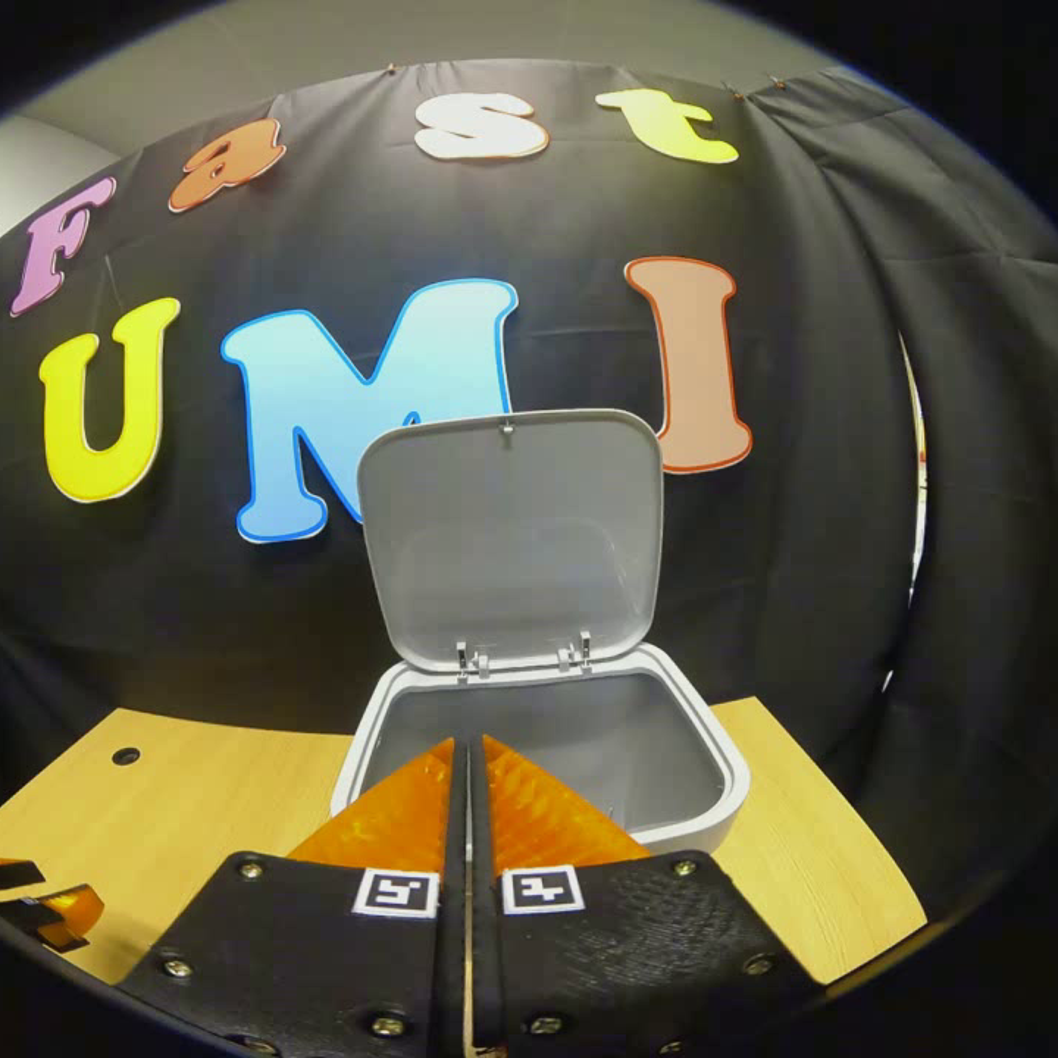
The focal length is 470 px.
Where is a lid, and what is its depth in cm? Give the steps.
Location: (510, 501)
Opposite edges: (368, 550), (660, 529)
Apparent size = √((660 - 368)² + (550 - 529)²) = 293 px
Physical size ≈ 19.6 cm
Depth = focal length · physical size / apparent size = 470 · 19.6 / 293 = 31.4 cm
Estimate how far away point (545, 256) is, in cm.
45.7
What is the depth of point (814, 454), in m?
0.488
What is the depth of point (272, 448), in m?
0.505
